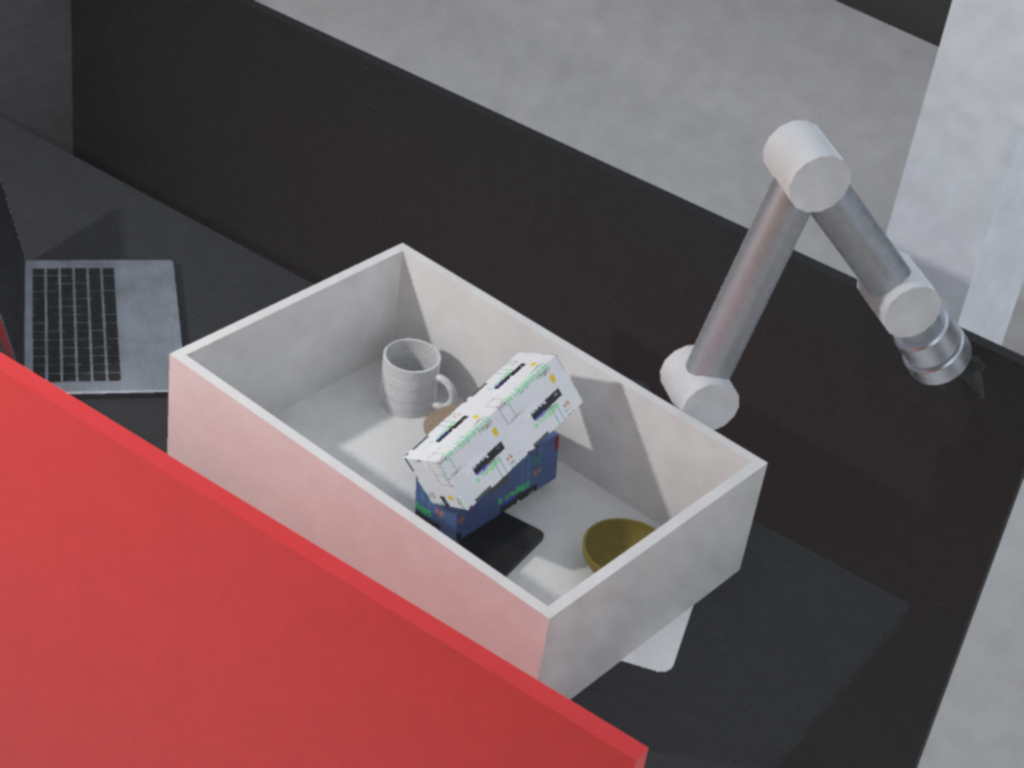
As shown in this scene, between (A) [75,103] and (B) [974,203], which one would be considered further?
(A) [75,103]

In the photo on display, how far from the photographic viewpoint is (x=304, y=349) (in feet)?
8.007

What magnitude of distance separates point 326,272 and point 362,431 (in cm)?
73.6

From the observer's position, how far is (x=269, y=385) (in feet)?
7.939

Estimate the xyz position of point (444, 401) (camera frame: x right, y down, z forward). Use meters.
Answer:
(-0.090, 0.023, 2.528)

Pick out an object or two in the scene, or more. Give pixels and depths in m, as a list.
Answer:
- box [493, 430]: 2.226 m
- mug [412, 379]: 2.450 m

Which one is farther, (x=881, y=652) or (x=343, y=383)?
(x=881, y=652)

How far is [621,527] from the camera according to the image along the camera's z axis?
2321 millimetres

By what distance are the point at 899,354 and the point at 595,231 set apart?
20.59 inches

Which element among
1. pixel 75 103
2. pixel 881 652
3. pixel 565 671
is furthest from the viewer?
pixel 75 103

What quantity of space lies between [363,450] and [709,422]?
1.462 ft

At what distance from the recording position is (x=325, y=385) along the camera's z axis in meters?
2.516

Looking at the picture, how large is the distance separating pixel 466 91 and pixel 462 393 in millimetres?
2503

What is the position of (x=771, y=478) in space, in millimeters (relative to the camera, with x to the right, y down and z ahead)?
(378, 138, 2760)

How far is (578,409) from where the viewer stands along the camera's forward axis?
2.395 meters

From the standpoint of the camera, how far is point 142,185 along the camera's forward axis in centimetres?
332.5

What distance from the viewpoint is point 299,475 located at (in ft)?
7.133

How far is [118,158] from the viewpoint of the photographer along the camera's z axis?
131.18 inches
